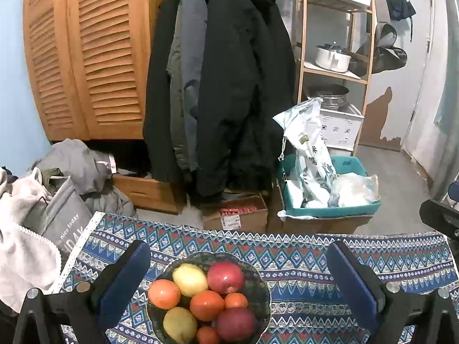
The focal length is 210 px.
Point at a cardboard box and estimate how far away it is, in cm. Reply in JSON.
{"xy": [230, 216], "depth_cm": 84.2}
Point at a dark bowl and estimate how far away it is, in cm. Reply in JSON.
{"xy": [255, 289], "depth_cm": 39.2}
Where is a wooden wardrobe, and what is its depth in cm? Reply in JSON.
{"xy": [103, 35], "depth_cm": 49.2}
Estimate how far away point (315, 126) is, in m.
0.686
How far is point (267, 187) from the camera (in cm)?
95.7
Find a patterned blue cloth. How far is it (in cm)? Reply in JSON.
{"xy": [312, 339], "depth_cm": 30.8}
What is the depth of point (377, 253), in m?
0.453
